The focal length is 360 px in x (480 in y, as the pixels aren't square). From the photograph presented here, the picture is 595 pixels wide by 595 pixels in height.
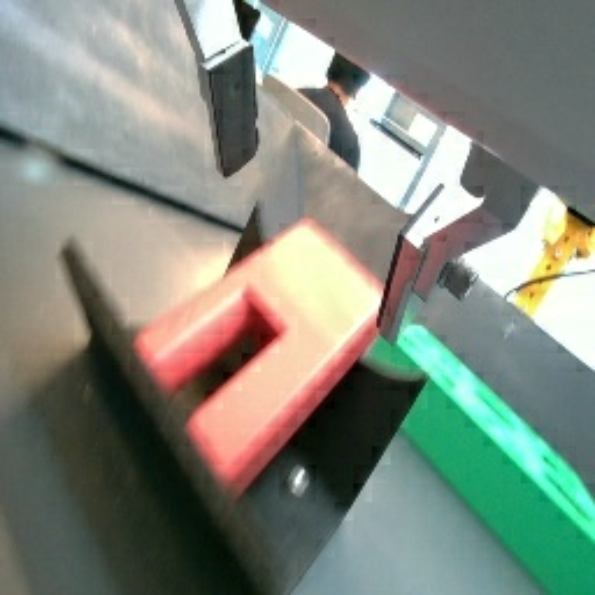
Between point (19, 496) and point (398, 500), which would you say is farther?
point (398, 500)

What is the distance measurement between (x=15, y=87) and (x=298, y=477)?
28.4cm

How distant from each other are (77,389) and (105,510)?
0.145 feet

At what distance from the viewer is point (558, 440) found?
1.599ft

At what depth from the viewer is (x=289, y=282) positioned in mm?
167

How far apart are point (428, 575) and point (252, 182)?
1.427ft

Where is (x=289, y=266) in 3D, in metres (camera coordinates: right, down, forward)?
(-0.001, -0.011, 0.173)

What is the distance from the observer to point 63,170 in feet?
0.92

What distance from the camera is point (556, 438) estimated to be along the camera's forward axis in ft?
1.61

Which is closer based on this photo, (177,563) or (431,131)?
(177,563)

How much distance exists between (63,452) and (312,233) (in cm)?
12.9

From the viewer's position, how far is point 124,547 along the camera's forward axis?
113mm

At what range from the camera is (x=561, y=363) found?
0.50m

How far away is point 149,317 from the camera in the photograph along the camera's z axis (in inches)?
8.37

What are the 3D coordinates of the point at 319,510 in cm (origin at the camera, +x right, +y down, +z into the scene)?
(1.4, 7.6, 17.1)

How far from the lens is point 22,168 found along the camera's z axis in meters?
0.24

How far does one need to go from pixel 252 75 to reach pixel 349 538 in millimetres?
172

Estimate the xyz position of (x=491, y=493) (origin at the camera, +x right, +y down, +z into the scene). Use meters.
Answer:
(0.168, 0.123, 0.300)

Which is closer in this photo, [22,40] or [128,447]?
[128,447]

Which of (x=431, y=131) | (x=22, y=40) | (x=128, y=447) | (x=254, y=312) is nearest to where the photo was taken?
(x=128, y=447)

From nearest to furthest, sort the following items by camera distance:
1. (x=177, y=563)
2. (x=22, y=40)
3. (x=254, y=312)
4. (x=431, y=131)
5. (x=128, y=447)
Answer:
(x=177, y=563)
(x=128, y=447)
(x=254, y=312)
(x=22, y=40)
(x=431, y=131)

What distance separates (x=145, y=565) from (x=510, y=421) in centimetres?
41.6

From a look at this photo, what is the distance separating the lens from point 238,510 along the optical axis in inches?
3.83
